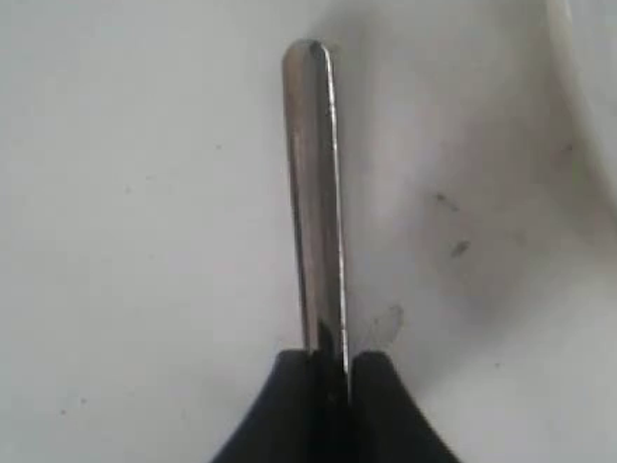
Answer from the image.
the surface at (x=471, y=141) range from camera (millimeters): 135
the surface at (x=10, y=44) camera distance (millimeters): 128
the surface at (x=226, y=379) range from camera (millimeters): 126
depth to the surface at (x=282, y=364) (millimeters): 114
the surface at (x=59, y=190) camera distance (millimeters): 126
